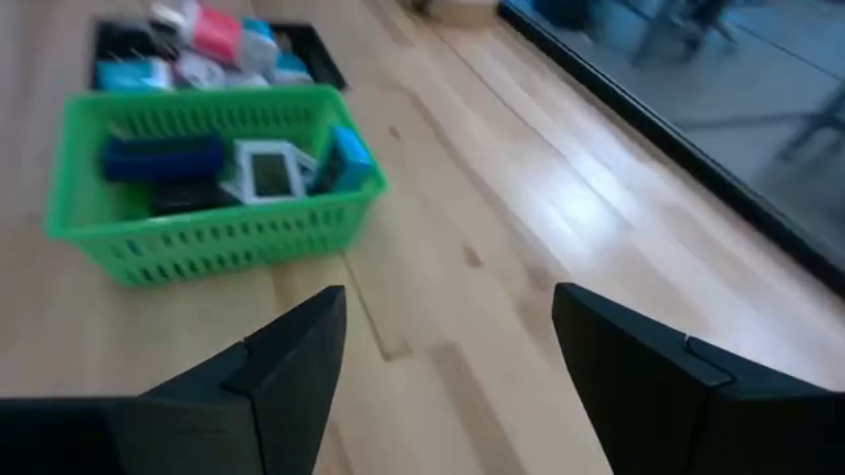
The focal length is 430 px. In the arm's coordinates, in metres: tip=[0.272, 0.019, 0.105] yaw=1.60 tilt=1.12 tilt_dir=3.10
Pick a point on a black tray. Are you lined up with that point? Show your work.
Black tray: at (112, 46)
Going straight down, the gripper lands at: (402, 454)
Offset right in the picture ≈ -0.211 m
Offset up in the picture ≈ 0.224 m
Picture right, in the arm's axes = (cos(yaw), sin(yaw)) = (cos(1.60), sin(1.60)) = (-0.029, 1.000)
Picture up, in the arm's axes = (-sin(yaw), cos(yaw)) = (-1.000, -0.029)
Move = offset right × picture right + offset up × picture up = -0.211 × (-0.029, 1.000) + 0.224 × (-1.000, -0.029) = (-0.218, -0.217) m
New position = tip + move = (0.272, 0.019) + (-0.218, -0.217) = (0.054, -0.198) m
Distance to move = √((-0.218)² + (-0.217)²) = 0.308 m
Lined up (within 0.02 m)? 0.308 ≥ 0.02, so no
